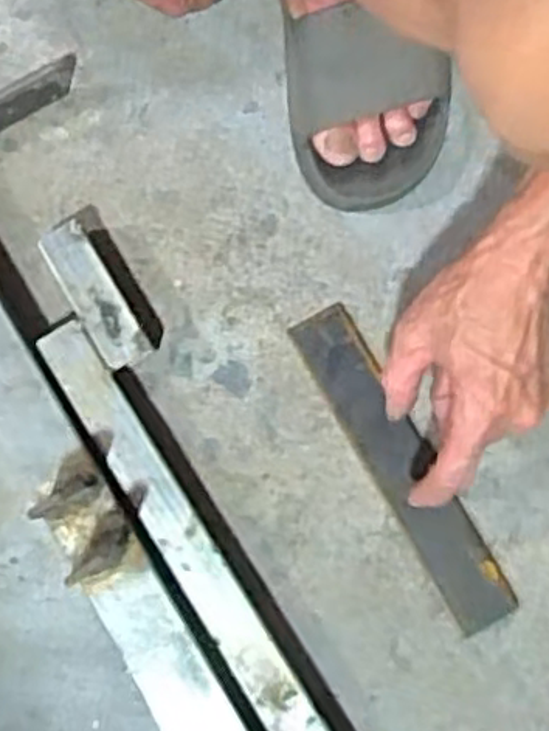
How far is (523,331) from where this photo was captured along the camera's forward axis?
1.567 feet

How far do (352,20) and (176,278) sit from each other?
0.648ft

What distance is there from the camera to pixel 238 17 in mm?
597

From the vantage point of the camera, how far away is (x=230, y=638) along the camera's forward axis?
0.52 meters

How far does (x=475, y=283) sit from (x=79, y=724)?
13.28 inches

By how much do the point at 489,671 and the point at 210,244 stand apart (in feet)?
1.01

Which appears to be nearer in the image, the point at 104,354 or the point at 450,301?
the point at 450,301

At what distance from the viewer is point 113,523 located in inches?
20.17

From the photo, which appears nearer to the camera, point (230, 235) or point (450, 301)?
point (450, 301)

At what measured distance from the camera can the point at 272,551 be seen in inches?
22.00

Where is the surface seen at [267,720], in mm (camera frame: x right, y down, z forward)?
(-6, 191, 517)

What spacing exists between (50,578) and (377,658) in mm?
200

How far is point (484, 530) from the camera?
22.61 inches

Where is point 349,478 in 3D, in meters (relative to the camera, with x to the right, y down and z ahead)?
(0.045, 0.067, 0.569)

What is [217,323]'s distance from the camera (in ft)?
1.88

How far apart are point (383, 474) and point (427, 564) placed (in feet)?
0.19

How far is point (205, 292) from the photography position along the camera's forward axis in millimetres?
574

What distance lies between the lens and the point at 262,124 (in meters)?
0.59

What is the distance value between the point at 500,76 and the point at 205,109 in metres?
0.38

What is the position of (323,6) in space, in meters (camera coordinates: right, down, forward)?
(0.031, -0.229, 0.551)

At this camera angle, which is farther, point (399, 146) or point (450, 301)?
point (399, 146)
